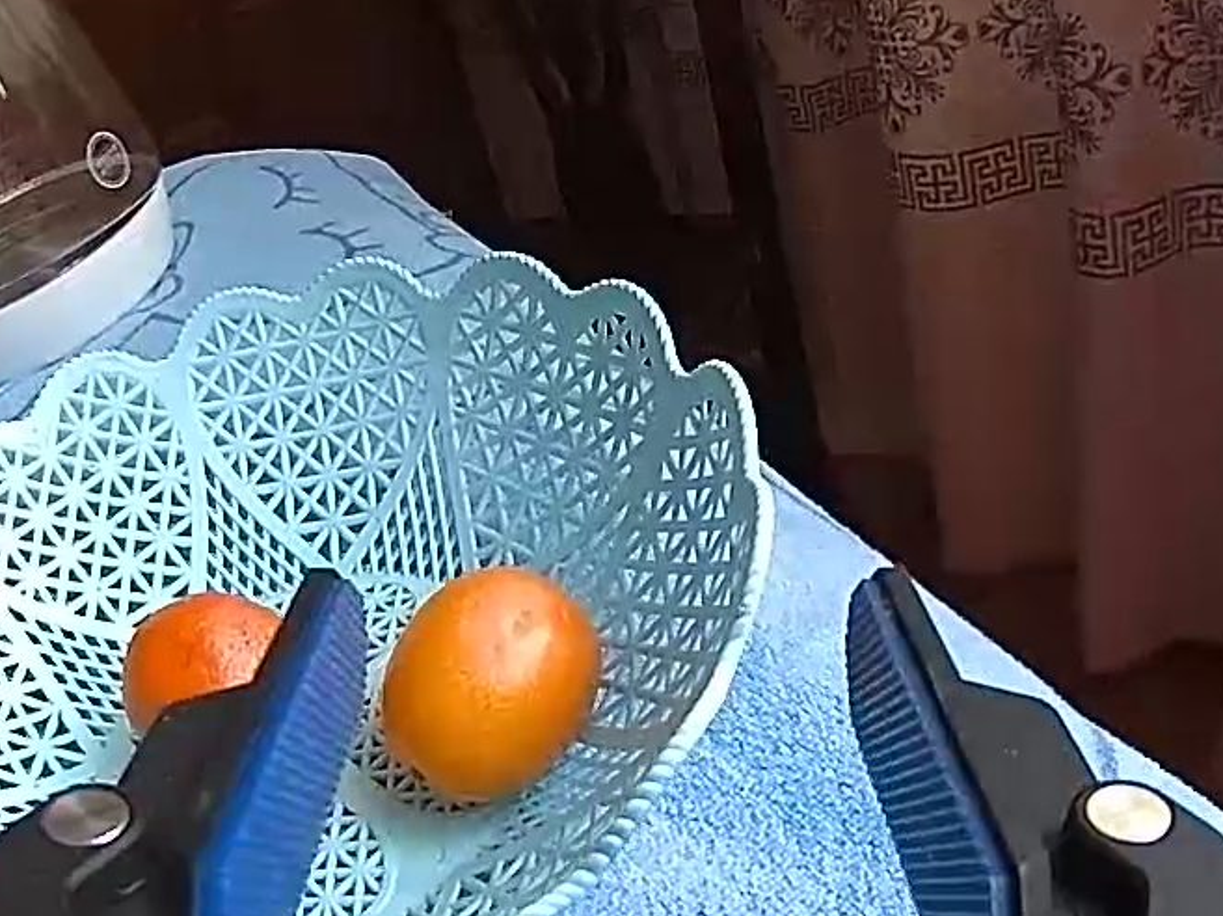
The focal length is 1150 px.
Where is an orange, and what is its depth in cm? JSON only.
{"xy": [490, 682], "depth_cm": 19.1}
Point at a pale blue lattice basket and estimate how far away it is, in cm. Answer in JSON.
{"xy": [376, 429], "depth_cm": 28.6}
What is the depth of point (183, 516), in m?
0.281
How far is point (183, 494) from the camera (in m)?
0.284
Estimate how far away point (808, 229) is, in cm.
113.4
